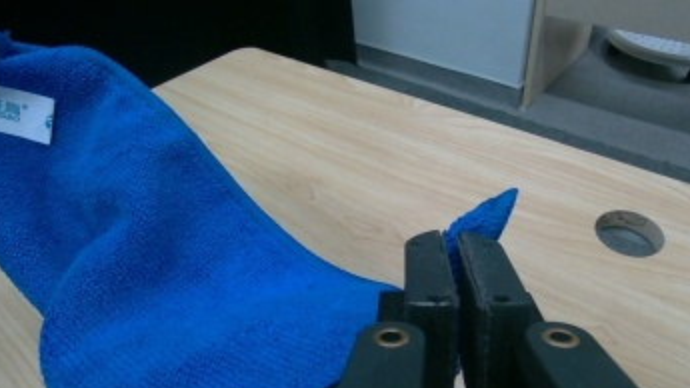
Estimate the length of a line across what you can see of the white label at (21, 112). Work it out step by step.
Physical size ≈ 1.9 cm
Opposite edges: (16, 135), (27, 92)
Size in the image = √((27 − 16)² + (135 − 92)²) = 44 px
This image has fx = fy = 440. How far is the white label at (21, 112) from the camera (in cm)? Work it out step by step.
Depth = focal length × physical size / size in the image = 440 × 1.9 / 44 = 19.0 cm
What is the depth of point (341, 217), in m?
0.354
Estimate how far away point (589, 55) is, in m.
1.804
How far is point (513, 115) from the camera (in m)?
1.522
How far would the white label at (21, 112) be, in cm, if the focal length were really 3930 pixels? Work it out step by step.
Depth = focal length × physical size / size in the image = 3930 × 1.9 / 44 = 169.7 cm
